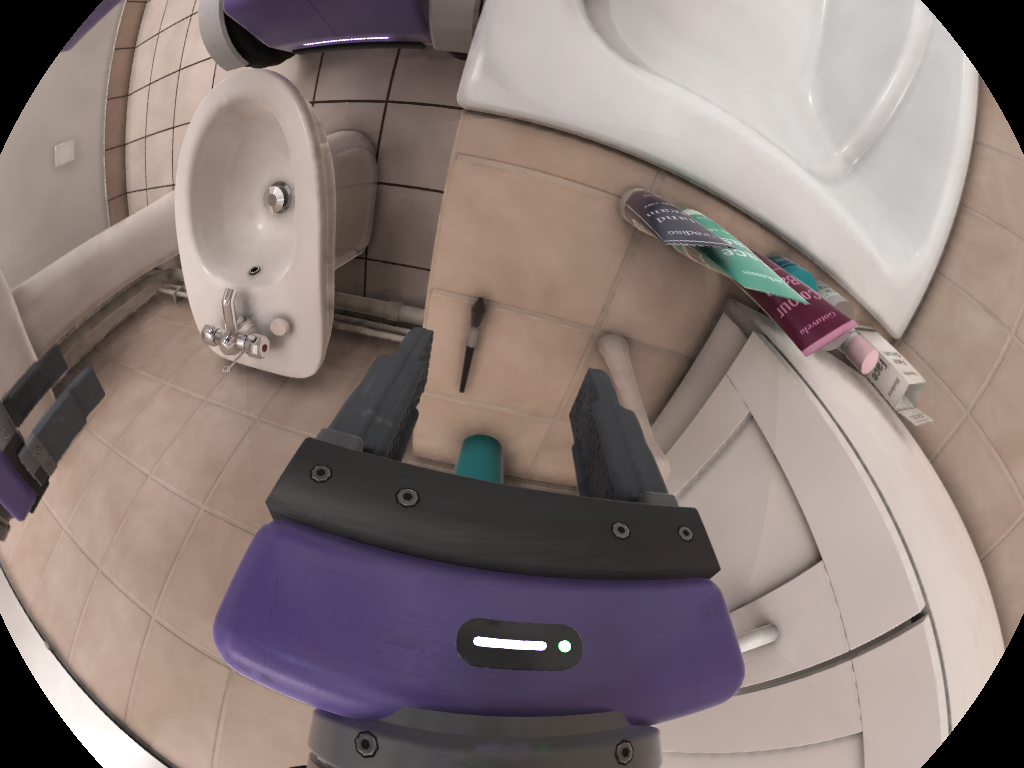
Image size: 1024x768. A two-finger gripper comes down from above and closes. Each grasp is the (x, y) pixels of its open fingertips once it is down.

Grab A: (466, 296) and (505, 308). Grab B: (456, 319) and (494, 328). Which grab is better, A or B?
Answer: B

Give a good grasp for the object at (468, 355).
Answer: [[455, 343], [489, 344]]

